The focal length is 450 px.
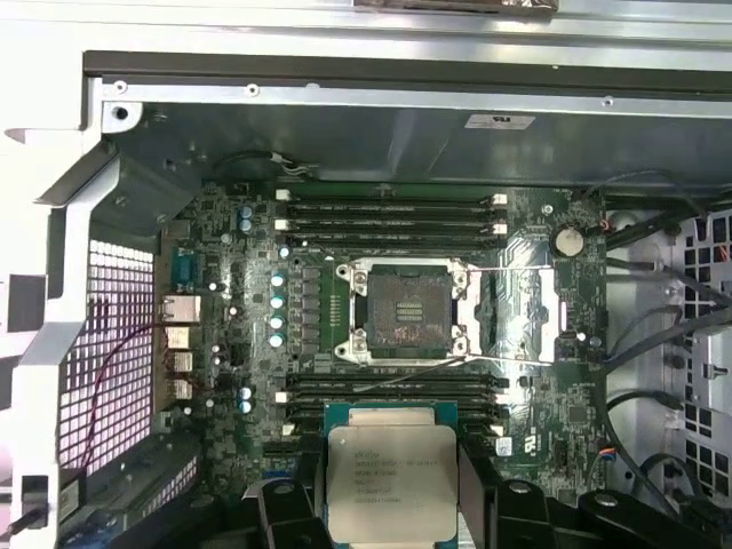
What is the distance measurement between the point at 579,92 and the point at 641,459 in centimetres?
29.1

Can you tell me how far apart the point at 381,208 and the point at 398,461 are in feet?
0.69

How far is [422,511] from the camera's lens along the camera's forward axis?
0.14 metres

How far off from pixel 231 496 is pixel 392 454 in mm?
219

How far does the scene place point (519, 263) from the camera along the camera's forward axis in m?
0.33

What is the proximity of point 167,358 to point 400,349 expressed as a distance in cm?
15.7

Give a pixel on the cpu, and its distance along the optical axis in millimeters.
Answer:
[391,474], 144 millimeters

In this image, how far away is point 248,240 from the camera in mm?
320

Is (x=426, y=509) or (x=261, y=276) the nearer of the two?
(x=426, y=509)

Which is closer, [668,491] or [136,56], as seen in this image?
[136,56]

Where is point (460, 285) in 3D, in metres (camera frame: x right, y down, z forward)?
(0.066, 0.004, 0.318)

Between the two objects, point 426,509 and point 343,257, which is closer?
point 426,509

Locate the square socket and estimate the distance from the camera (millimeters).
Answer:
(408, 307), 319 millimeters

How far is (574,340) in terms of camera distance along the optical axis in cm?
32.4

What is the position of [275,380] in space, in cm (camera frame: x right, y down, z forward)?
(-6.3, 7.0, 31.5)

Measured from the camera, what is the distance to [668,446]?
339 millimetres

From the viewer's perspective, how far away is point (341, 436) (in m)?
0.14

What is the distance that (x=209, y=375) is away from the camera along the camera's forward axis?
12.34 inches

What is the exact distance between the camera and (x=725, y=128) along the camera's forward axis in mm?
196
